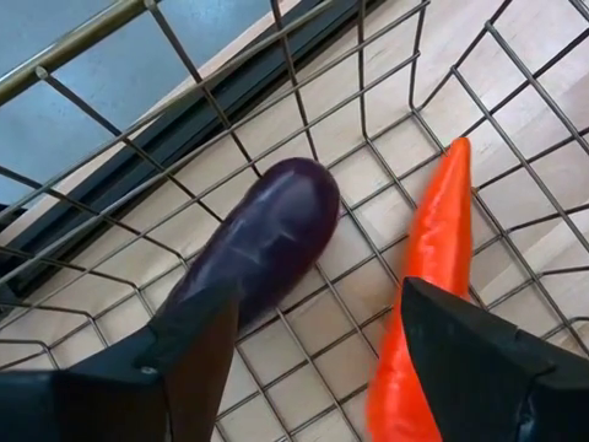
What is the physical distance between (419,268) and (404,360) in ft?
0.130

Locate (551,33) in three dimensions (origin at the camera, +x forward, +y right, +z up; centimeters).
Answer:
(21.2, 13.6, 9.9)

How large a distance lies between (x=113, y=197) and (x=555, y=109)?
0.647ft

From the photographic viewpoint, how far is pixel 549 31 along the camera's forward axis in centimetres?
21.2

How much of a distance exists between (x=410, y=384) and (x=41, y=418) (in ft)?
0.481

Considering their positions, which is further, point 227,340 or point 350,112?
point 350,112

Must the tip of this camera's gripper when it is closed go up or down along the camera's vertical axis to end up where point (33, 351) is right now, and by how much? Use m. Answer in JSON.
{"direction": "down", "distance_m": 0.049}

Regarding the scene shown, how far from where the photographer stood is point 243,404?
19.7 centimetres

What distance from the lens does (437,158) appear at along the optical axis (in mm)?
208

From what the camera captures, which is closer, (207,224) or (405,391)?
(405,391)

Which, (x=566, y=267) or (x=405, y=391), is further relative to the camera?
(x=566, y=267)

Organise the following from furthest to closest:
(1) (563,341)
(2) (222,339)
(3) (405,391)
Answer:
(1) (563,341) > (3) (405,391) > (2) (222,339)

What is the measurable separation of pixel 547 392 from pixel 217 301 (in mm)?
61

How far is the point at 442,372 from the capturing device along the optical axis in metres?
0.081

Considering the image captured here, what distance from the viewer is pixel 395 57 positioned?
217mm

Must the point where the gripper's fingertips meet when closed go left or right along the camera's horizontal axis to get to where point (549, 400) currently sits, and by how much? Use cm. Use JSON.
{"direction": "right", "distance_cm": 2.5}

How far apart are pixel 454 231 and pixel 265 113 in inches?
4.49

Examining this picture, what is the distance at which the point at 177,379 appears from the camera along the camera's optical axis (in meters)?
0.065

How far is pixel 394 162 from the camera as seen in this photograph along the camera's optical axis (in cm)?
20.9

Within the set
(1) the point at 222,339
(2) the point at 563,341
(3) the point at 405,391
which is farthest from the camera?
(2) the point at 563,341

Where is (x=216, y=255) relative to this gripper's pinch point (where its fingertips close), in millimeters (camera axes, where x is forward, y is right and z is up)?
(58, -41, 6)

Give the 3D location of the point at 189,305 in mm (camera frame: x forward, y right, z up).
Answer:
(85, -23, -18)

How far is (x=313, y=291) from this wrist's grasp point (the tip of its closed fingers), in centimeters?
9.4

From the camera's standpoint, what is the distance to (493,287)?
0.648 ft

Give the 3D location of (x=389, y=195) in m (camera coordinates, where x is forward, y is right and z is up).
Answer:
(0.207, 0.049, 0.013)

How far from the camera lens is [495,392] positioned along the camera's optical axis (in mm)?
63

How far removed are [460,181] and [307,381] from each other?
0.395 feet
